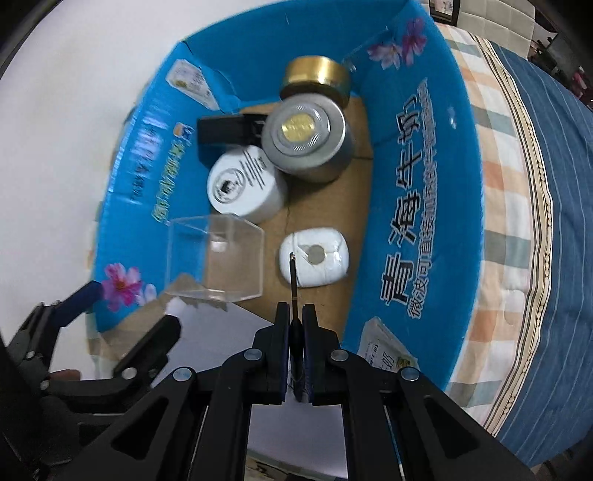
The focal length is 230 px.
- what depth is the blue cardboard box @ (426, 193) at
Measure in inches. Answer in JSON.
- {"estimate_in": 4.1}
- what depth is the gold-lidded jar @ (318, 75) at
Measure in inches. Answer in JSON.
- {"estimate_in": 5.1}
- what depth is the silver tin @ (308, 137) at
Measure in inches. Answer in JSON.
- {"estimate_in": 5.3}
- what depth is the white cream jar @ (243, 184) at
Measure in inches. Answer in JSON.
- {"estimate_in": 6.7}
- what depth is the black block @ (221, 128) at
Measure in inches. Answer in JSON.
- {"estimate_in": 6.1}
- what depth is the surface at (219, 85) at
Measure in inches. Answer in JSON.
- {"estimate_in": 7.3}
